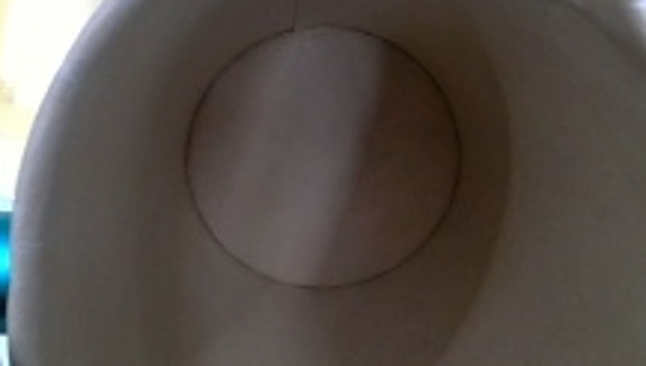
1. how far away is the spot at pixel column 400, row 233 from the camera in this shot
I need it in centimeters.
16.8cm
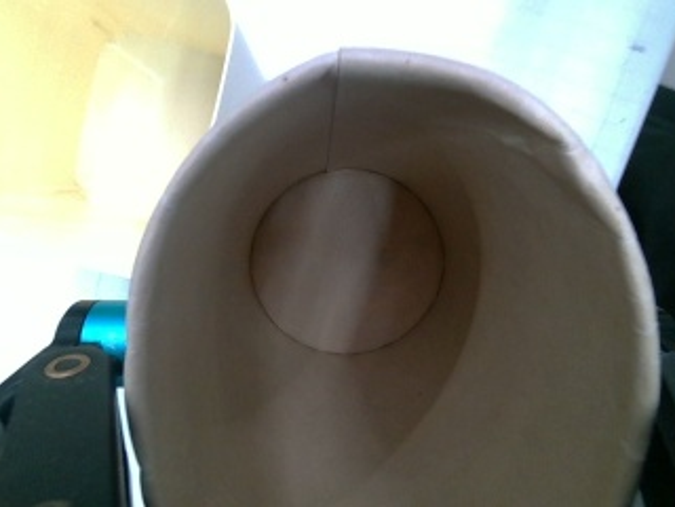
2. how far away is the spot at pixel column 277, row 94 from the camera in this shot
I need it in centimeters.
6.0cm
